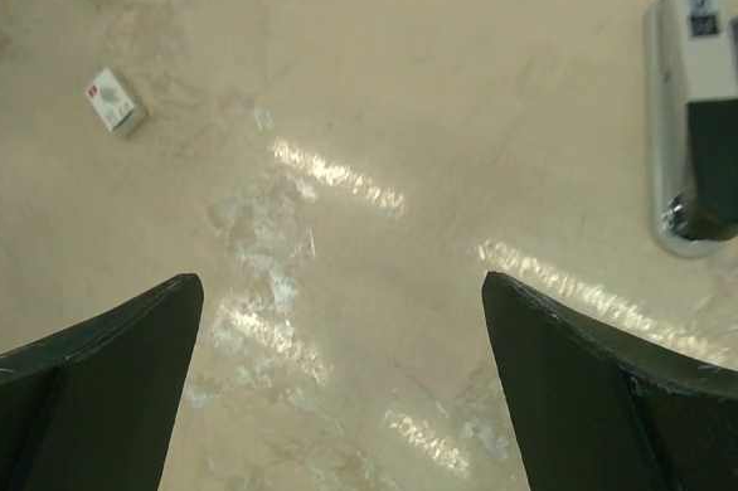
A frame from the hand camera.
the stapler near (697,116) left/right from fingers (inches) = right: 7
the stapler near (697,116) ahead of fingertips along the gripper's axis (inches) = 4
